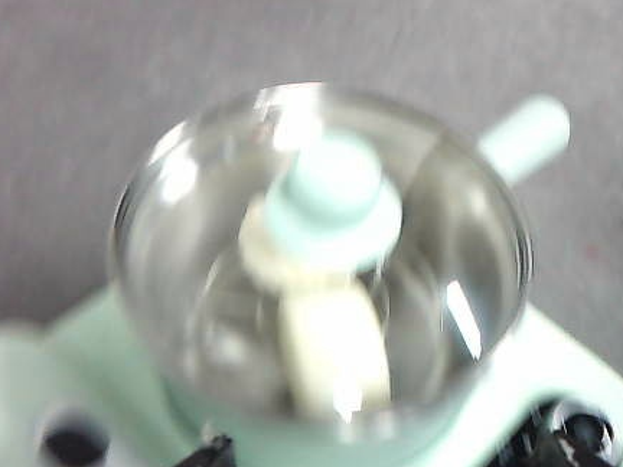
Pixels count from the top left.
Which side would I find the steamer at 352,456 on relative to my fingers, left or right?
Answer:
left
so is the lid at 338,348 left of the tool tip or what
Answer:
yes
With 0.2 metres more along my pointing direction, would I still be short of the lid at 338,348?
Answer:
no
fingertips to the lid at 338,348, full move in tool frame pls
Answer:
left: 0.020 metres, down: 0.035 metres and forward: 0.116 metres
